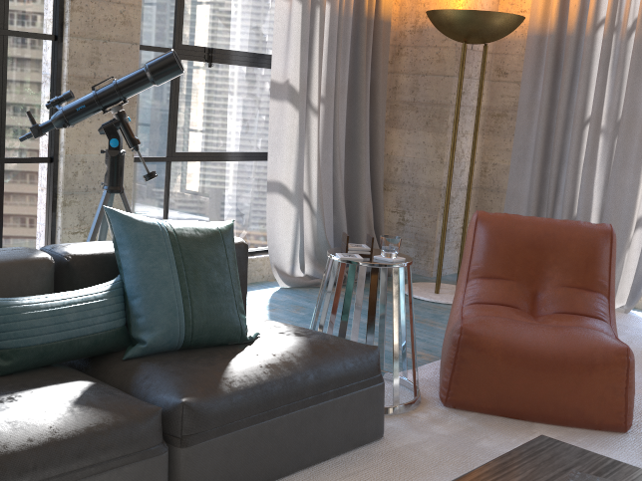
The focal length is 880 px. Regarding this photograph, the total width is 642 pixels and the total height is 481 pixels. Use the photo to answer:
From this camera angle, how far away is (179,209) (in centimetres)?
529

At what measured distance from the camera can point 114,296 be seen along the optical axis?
9.27ft

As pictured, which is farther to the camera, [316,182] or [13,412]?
[316,182]

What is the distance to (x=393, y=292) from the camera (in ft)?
11.8

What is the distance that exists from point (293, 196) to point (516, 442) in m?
2.63

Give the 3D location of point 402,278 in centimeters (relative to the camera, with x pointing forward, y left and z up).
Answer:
(384, -35, -16)

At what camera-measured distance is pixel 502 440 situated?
135 inches

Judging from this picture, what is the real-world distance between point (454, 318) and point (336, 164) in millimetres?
2005

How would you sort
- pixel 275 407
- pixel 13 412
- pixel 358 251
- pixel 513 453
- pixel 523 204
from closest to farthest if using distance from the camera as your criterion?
1. pixel 13 412
2. pixel 513 453
3. pixel 275 407
4. pixel 358 251
5. pixel 523 204

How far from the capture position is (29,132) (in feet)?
13.1

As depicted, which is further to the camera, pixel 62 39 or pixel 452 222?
pixel 452 222

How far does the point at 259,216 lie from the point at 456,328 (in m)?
2.37

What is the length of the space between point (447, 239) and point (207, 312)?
3.89m

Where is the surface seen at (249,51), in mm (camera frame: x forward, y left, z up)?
(5512, 447, 1186)

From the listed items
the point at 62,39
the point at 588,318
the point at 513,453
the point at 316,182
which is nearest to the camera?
the point at 513,453

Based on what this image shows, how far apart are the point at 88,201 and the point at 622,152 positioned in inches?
133

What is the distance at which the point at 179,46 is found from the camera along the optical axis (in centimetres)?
506

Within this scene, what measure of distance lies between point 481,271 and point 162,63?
1763 millimetres

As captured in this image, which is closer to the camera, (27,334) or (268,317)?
(27,334)

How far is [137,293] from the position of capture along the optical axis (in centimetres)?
284

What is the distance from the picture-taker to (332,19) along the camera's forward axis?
569 centimetres

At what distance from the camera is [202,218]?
5.45 m

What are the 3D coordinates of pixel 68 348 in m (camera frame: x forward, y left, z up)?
(2.65, 0.77, -0.33)
